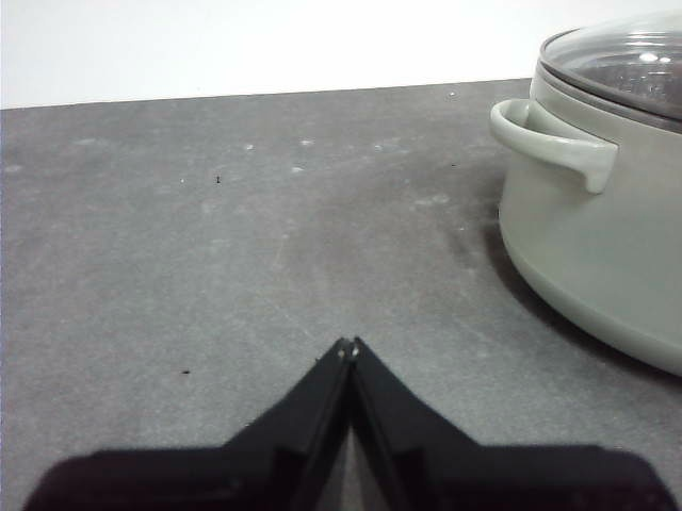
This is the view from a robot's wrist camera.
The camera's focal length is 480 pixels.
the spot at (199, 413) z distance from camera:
24.5 centimetres
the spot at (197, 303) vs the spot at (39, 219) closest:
the spot at (197, 303)
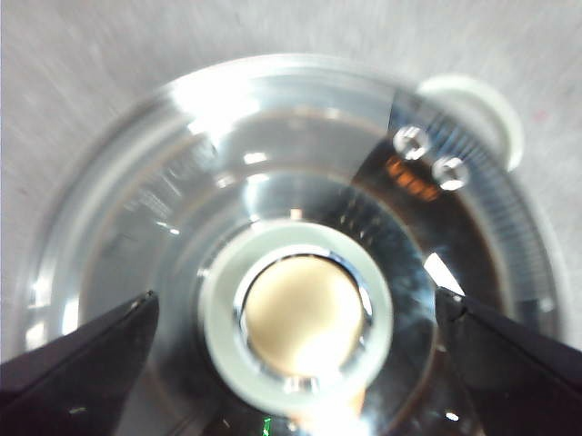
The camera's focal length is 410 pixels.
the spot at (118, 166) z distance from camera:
19.9 centimetres
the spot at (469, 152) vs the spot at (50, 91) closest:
the spot at (469, 152)
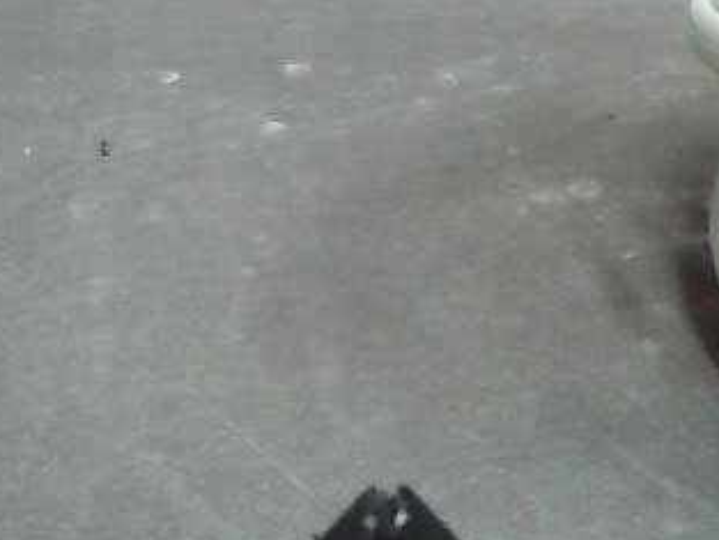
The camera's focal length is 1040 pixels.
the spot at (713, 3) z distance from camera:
25.1 centimetres
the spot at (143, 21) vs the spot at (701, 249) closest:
the spot at (701, 249)
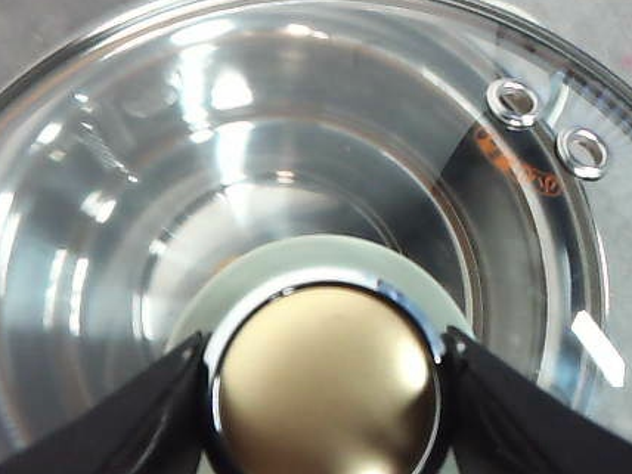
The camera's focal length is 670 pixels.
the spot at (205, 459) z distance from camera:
14.4 centimetres
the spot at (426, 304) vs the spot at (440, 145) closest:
the spot at (426, 304)
